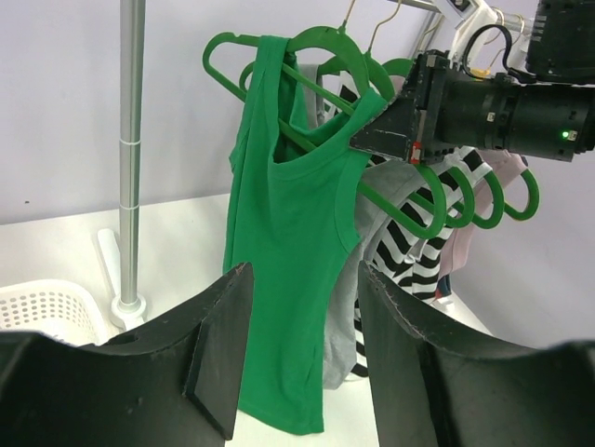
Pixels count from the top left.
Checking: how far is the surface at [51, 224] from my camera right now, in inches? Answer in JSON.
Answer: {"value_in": 27.8}
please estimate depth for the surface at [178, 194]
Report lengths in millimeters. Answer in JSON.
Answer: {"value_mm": 856}
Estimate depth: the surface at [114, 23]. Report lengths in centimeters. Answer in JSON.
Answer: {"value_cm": 55.7}
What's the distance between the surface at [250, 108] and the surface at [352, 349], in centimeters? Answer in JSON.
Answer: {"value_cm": 44.1}
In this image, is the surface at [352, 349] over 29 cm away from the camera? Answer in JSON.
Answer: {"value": true}
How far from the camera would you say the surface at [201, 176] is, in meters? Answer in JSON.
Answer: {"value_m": 0.856}
